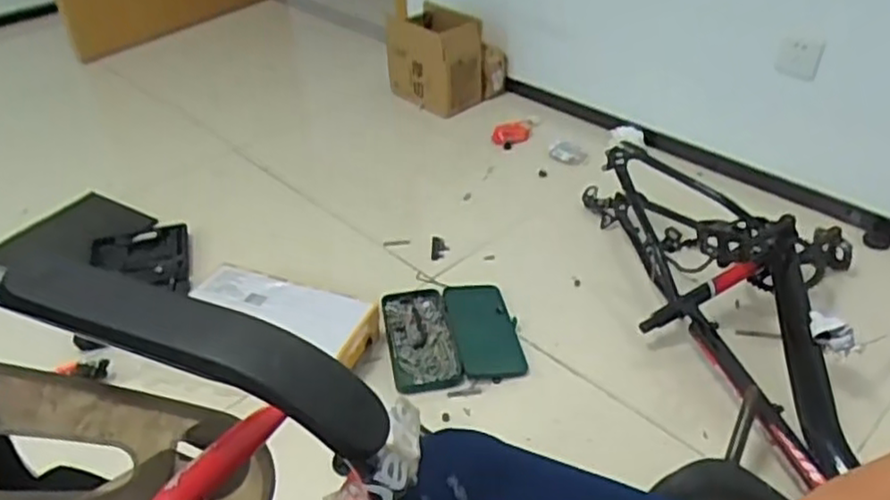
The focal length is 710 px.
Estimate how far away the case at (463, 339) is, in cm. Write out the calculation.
Opposite edges: (388, 346), (516, 326)
True span ≈ 24.6 cm
Span in the image = √((516 − 388)² + (346 − 326)²) = 130 px
Depth = focal length × true span ÷ span in the image = 710 × 24.6 ÷ 130 = 134.4 cm
